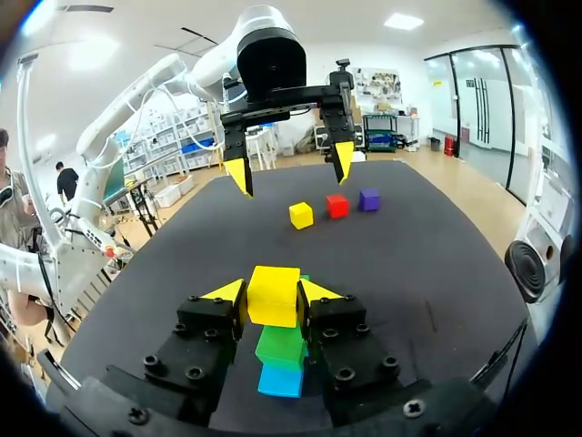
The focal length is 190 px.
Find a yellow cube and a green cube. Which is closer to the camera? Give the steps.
Yellow cube: pixel (300, 213), depth ≈ 31.1 cm
Green cube: pixel (282, 348), depth ≈ 10.2 cm
Comparison: 10.2 < 31.1
Closer: green cube
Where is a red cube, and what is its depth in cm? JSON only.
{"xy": [338, 207], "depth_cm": 32.3}
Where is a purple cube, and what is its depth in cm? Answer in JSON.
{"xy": [370, 195], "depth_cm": 32.2}
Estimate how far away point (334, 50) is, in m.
3.020
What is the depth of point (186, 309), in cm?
6.3
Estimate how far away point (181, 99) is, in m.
3.696
